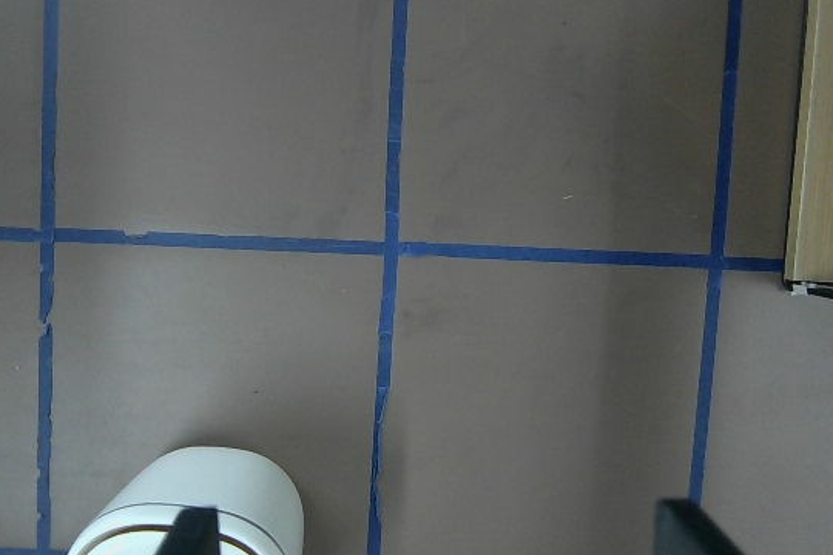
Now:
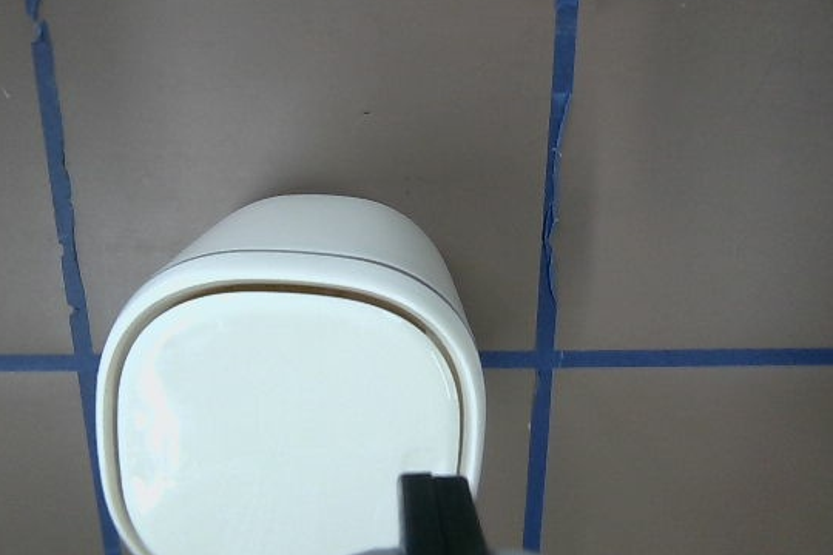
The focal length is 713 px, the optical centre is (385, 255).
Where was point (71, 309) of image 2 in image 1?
[39, 516]
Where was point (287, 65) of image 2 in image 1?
[206, 360]
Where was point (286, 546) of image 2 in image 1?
out of view
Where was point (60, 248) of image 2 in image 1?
[38, 472]
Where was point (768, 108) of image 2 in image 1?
[515, 403]
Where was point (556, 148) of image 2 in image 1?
[379, 421]
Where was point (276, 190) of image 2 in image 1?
[192, 441]
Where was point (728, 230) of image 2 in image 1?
[495, 481]
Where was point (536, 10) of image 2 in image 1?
[366, 336]
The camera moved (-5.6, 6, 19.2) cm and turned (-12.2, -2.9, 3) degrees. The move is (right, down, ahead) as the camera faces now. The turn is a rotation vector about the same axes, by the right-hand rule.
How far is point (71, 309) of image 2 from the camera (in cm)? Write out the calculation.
In image 1: (39, 516)
Lens distortion: small
Corrected for the turn = (39, 516) rotated by (12.2, 2.9, -3) degrees = (109, 366)
Shift in y = 366 - 309 = 57 px
Pixels from centre = 366 - 255 = 111 px
Depth = (focal length * move down - pixels from centre * move ahead) / shift = (713 * 6 - 111 * 19.2) / 57 = (4278 - 2131.2) / 57 = 2146.8 / 57 = 37.7 cm
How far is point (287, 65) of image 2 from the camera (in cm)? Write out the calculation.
In image 1: (206, 360)
Lens distortion: small
Corrected for the turn = (206, 360) rotated by (12.2, 2.9, -3) degrees = (247, 215)
Shift in y = 215 - 65 = 150 px
Pixels from centre = 215 - 255 = -40 px
Depth = (focal length * move down - pixels from centre * move ahead) / shift = (713 * 6 - (-40) * 19.2) / 150 = (4278 - (-768)) / 150 = 5046 / 150 = 33.6 cm
